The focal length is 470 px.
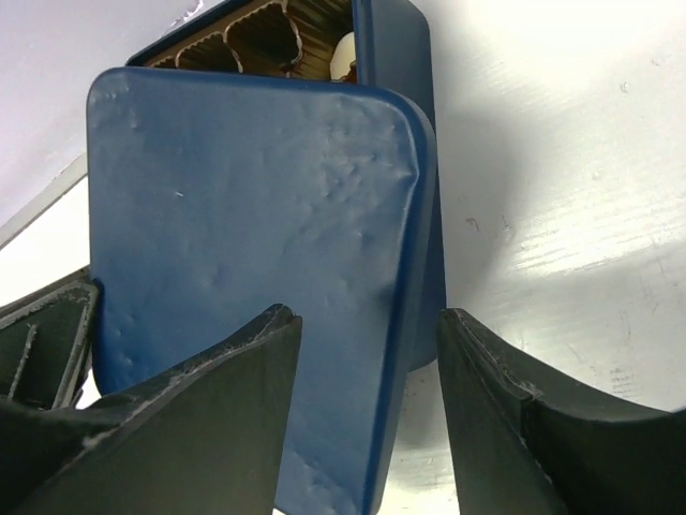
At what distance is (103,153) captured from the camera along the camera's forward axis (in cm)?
23.8

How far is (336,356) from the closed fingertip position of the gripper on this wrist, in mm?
36

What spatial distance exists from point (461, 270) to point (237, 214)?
0.103 m

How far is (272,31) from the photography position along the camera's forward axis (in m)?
0.237

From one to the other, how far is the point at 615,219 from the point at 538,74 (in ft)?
0.228

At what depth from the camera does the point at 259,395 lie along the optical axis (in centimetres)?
10.6

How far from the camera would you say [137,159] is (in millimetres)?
227

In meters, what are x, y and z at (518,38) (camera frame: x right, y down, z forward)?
(0.077, -0.096, 0.197)

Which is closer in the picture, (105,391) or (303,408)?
(303,408)

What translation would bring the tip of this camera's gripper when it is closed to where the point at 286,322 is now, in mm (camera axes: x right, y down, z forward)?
(-23, 1, -13)

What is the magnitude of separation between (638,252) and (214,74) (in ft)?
0.609

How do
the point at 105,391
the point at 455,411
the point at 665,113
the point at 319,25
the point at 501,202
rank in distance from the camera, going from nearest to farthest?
1. the point at 455,411
2. the point at 665,113
3. the point at 501,202
4. the point at 319,25
5. the point at 105,391

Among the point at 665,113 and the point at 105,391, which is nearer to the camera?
the point at 665,113

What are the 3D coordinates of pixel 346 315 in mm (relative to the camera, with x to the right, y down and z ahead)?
(2, 22, 174)

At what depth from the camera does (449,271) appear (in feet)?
0.713

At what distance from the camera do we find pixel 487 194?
0.676 ft

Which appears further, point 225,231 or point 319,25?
point 319,25

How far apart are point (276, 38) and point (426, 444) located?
8.61 inches

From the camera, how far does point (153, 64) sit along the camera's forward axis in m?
0.279

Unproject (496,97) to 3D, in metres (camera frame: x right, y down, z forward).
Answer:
(0.069, -0.072, 0.203)

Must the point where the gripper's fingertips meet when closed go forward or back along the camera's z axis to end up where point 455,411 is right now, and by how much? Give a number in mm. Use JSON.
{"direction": "back", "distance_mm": 31}

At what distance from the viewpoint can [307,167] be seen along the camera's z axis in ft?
0.582

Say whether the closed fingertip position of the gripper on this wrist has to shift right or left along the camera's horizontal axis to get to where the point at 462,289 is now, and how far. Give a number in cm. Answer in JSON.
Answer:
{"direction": "right", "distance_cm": 4.8}

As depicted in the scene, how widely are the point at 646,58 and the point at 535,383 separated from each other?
152 mm

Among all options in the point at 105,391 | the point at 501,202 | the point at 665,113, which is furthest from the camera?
the point at 105,391

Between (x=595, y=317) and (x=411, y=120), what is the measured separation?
0.106 m

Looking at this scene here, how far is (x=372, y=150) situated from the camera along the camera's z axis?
0.531ft
